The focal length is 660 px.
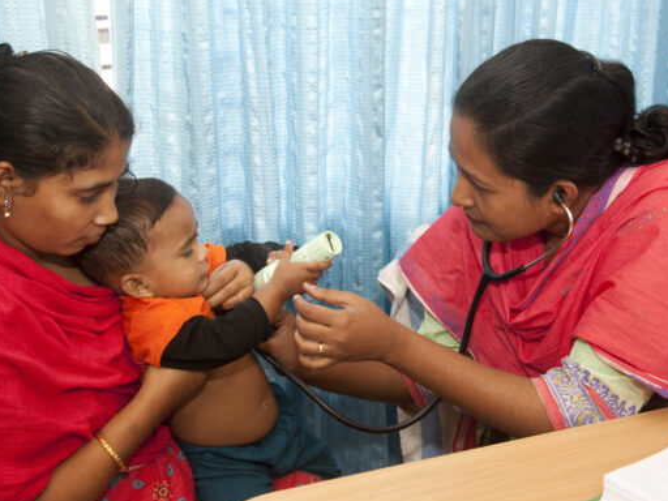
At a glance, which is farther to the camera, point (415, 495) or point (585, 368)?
point (585, 368)

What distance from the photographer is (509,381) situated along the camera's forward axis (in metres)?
1.27

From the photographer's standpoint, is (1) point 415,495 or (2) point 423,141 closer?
(1) point 415,495

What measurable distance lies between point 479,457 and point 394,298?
0.81m

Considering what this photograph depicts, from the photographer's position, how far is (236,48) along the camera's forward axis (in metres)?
1.66

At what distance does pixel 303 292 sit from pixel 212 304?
0.62 ft

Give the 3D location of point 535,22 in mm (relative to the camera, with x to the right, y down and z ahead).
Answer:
(610, -691, 2029)

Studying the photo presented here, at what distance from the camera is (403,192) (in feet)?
6.46

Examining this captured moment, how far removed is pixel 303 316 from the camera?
4.20 feet

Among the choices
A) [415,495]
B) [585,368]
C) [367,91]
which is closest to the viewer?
[415,495]

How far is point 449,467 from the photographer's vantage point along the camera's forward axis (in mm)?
922

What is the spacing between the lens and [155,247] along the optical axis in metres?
1.23

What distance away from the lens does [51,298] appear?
1.10m

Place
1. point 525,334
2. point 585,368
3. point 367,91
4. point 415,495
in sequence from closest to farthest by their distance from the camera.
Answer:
point 415,495 → point 585,368 → point 525,334 → point 367,91

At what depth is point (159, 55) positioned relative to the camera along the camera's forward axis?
158 centimetres

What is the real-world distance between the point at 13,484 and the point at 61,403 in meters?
0.15

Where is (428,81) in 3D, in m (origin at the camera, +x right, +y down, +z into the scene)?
(0.27, -0.48, 1.90)

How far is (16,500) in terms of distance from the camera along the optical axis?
1.02 metres

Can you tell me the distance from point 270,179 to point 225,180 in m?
0.12

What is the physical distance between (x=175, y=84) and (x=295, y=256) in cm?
60

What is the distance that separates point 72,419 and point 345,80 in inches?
45.3

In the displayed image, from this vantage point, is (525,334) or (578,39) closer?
(525,334)

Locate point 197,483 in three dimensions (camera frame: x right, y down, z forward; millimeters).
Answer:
(-280, 479, 1342)
